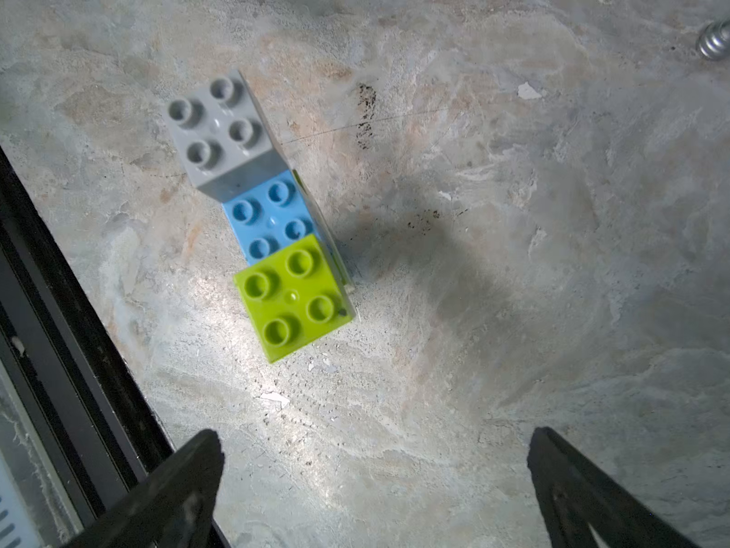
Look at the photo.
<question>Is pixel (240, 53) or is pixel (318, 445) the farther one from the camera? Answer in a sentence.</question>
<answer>Ranking pixel (240, 53) and pixel (318, 445) by depth, the farther comes out as pixel (240, 53).</answer>
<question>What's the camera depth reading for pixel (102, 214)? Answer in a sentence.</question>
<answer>From where the picture was taken, pixel (102, 214) is about 26.8cm away.</answer>
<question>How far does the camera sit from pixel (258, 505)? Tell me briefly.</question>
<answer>The z-distance from the camera to pixel (258, 505) is 23.5cm.</answer>
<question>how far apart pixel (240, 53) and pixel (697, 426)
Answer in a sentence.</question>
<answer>The actual distance between pixel (240, 53) and pixel (697, 426) is close to 46.9cm.</answer>
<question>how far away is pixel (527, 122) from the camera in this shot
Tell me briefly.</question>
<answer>The depth of pixel (527, 122) is 25.9cm.</answer>
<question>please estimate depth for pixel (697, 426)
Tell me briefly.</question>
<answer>The image puts pixel (697, 426) at a depth of 22.7cm.</answer>
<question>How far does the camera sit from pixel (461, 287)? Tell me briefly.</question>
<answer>Pixel (461, 287) lies at roughly 24.6cm from the camera.</answer>
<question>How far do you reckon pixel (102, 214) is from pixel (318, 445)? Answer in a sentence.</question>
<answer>In the real scene, pixel (102, 214) and pixel (318, 445) are separated by 25.7cm, point to point.</answer>
